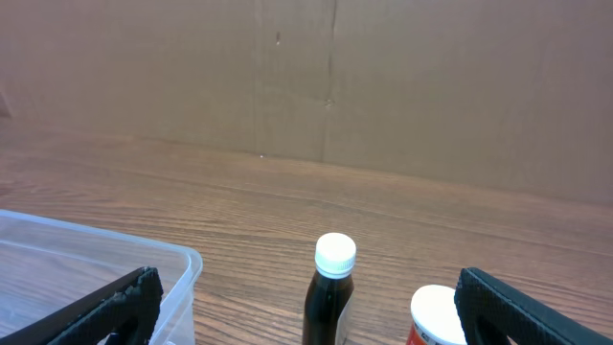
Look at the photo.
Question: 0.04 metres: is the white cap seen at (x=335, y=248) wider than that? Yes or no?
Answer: no

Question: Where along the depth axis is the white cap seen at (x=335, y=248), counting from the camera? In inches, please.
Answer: around 6.9 inches

